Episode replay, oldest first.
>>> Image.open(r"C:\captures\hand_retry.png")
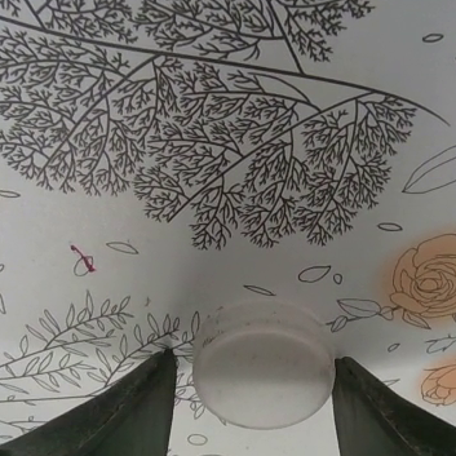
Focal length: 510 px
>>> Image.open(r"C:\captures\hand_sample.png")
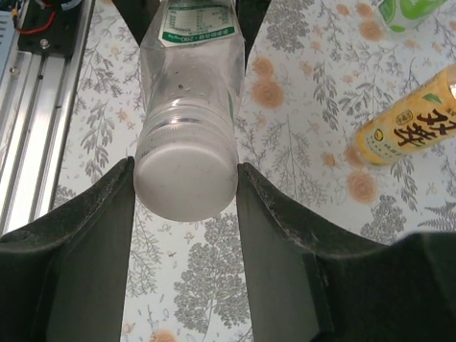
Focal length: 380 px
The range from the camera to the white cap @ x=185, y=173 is 13.5 centimeters.
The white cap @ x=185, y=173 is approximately 3.7 centimeters in width.
